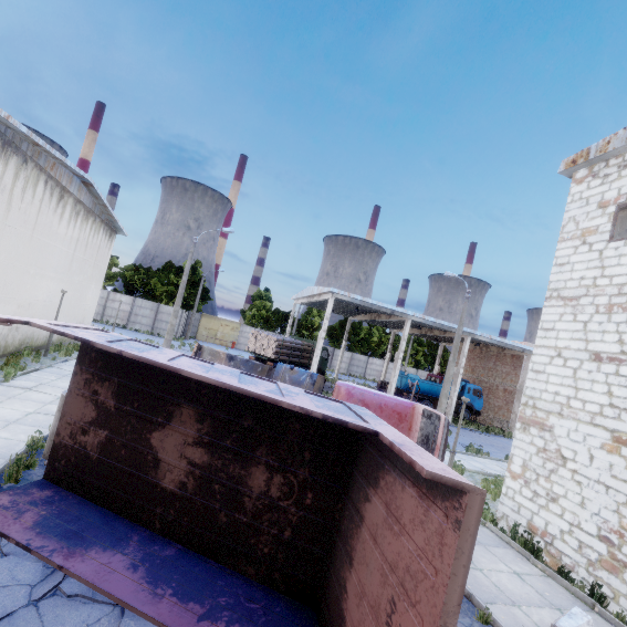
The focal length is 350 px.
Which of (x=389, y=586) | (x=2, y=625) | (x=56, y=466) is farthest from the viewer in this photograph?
(x=56, y=466)

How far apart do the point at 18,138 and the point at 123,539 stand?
1383 centimetres

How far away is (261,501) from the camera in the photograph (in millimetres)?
5471

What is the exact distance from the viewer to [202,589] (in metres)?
4.87

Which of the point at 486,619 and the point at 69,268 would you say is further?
the point at 69,268

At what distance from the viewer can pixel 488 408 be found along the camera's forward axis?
3708 centimetres

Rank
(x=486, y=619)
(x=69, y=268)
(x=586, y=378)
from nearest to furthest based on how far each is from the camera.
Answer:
(x=486, y=619), (x=586, y=378), (x=69, y=268)

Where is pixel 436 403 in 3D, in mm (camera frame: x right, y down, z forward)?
(11506, 8537, 33587)

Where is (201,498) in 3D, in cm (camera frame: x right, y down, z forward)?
(-185, 306, 570)

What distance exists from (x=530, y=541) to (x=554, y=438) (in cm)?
276

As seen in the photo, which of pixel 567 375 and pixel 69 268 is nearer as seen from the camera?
pixel 567 375

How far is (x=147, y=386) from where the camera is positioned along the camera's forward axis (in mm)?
6215

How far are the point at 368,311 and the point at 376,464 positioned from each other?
31.8 metres

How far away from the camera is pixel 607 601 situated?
24.9 ft

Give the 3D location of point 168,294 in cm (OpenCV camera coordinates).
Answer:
(-1815, -223, 4361)

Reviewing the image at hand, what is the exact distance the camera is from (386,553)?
369 cm

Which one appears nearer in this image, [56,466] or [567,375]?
[56,466]

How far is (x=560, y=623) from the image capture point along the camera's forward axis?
5.81 m

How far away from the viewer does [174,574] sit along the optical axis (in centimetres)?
501

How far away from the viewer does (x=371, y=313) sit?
37.1 meters

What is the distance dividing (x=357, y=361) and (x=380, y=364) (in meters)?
4.12

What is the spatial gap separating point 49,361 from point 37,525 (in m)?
13.5

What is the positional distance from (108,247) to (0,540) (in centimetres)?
2269
